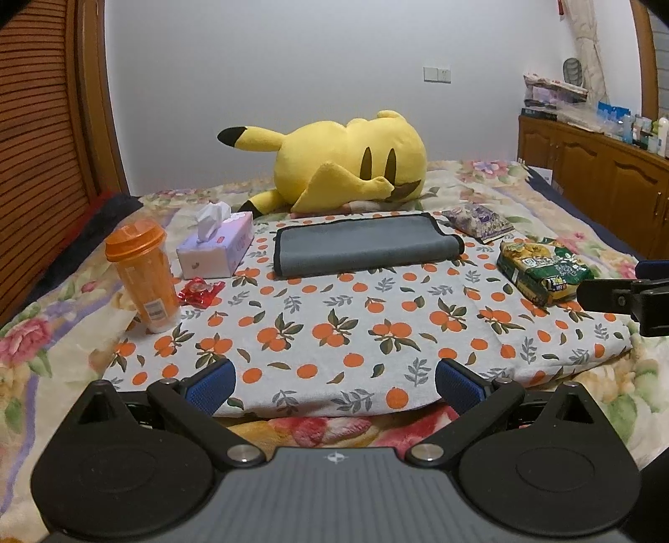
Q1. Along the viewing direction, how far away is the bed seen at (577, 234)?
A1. Approx. 0.596 m.

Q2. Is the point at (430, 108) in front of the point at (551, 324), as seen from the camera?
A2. No.

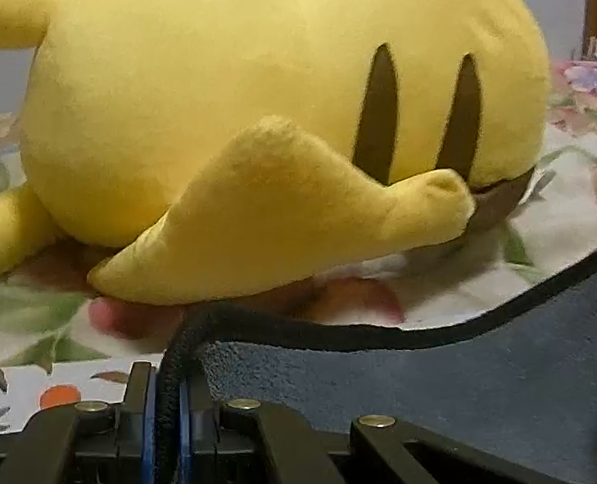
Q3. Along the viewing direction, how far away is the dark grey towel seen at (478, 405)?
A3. Approx. 0.207 m.

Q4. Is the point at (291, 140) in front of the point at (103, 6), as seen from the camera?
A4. Yes.

